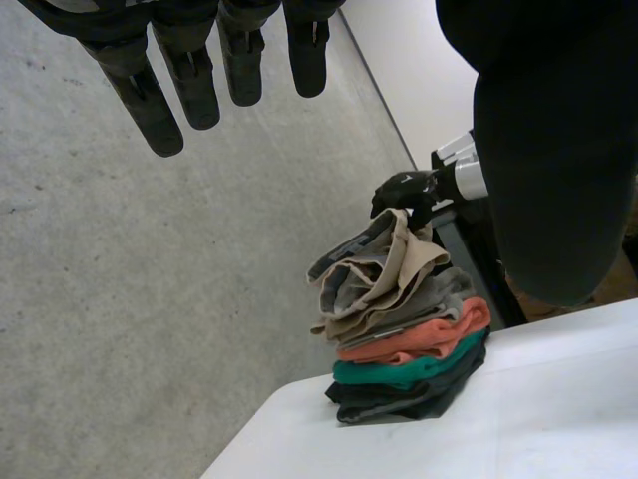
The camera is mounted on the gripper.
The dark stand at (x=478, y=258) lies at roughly 170.1 centimetres from the camera.
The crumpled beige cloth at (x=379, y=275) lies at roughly 53.8 centimetres from the camera.
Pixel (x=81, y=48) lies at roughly 85.1 centimetres from the camera.
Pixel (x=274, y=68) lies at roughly 157.0 centimetres from the camera.
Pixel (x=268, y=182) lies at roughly 124.4 centimetres from the camera.
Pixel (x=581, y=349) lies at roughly 52.5 centimetres from the camera.
